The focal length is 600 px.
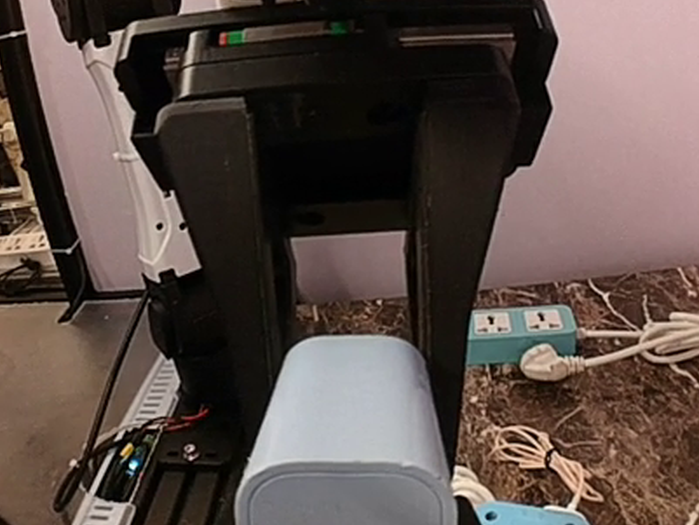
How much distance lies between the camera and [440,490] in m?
0.07

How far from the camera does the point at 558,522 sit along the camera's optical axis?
10.30 inches

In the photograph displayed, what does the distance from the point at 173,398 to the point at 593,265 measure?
516mm

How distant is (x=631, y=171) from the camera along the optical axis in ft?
2.14

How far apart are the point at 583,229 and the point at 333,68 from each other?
63.9 cm

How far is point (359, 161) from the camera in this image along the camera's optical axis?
0.14 metres

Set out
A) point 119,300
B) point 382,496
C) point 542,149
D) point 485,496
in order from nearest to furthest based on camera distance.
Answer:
point 382,496
point 485,496
point 542,149
point 119,300

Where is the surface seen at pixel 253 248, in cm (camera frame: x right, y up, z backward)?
(-1.8, 0.3, -11.2)

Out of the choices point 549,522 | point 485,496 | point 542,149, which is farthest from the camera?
point 542,149

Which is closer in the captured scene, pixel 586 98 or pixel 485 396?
pixel 485 396

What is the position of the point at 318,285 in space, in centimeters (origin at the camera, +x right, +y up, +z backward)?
(-3.8, -2.8, -72.9)

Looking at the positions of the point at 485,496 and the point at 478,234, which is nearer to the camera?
the point at 478,234

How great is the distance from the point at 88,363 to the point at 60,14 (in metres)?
0.39

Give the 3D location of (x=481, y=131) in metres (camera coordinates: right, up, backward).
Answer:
(0.026, 0.025, -0.112)

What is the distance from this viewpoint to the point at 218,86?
114 mm

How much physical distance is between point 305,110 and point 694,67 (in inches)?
25.84

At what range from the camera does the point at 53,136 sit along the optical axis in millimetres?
668

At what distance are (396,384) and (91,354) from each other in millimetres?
630

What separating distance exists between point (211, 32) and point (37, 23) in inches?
24.79

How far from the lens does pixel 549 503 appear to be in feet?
1.30

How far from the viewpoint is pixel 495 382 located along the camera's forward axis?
1.732 feet

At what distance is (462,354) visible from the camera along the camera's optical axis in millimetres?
111

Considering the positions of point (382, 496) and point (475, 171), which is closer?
point (382, 496)
